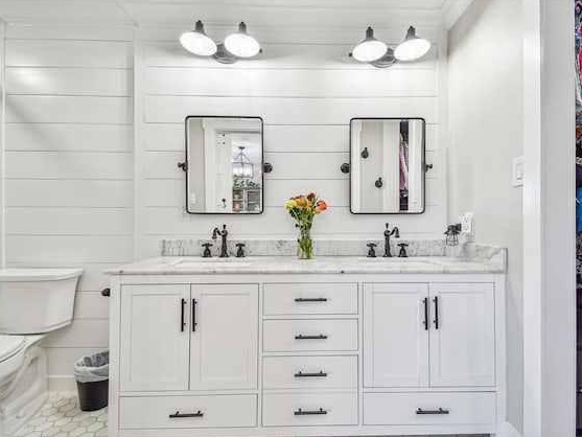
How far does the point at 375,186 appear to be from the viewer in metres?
1.96

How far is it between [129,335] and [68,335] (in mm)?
942

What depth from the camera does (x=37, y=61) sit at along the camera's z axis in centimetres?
208

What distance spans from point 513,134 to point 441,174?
612mm

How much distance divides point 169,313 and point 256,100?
4.56 feet

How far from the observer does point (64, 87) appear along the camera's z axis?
2.07 m

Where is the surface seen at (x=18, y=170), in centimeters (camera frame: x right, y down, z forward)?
(-176, -31, 206)

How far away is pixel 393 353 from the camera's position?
4.56 feet

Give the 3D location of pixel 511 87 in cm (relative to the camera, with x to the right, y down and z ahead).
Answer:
(103, -61, 134)

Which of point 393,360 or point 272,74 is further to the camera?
point 272,74

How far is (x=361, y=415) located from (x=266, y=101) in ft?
6.15

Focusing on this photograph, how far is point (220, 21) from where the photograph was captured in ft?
6.49

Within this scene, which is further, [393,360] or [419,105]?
[419,105]

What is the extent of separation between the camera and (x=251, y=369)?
4.64 feet

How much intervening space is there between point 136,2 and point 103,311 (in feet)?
6.39

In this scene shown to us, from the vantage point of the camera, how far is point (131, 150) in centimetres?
208

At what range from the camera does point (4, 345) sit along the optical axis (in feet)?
5.03

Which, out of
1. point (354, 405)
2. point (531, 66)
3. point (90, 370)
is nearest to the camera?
point (531, 66)

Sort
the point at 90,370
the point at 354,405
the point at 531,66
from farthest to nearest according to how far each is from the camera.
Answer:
the point at 90,370 → the point at 354,405 → the point at 531,66

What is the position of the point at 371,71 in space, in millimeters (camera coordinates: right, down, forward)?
(538, -974, 1962)

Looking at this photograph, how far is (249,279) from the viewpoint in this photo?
1.44 m

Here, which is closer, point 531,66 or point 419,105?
point 531,66

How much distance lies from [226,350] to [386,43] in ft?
6.85
